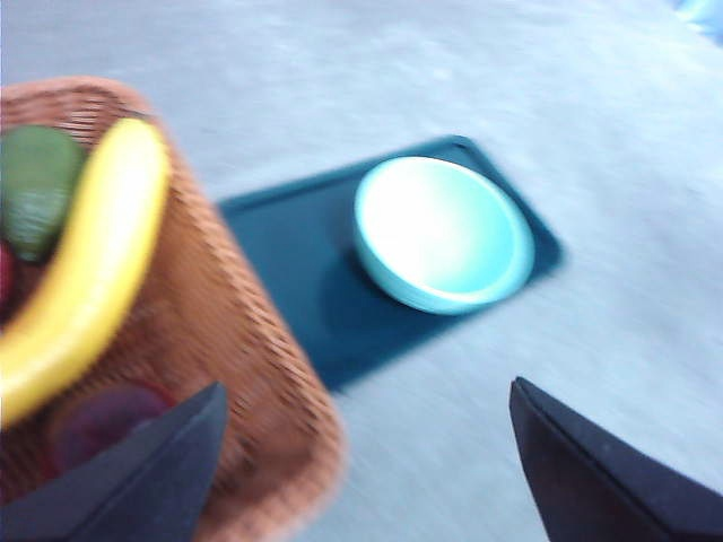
Quick one: depth of point (411,403), in meters?
Answer:
0.336 meters.
Quick one: depth of point (698,255), in meters?
Answer:
0.512 meters.
Quick one: depth of point (231,261), in meters?
Answer:
0.282 meters.
Quick one: depth of point (377,130), in meters?
Answer:
0.472 meters.
Quick one: depth of point (254,322), in meters?
Answer:
0.268 meters.
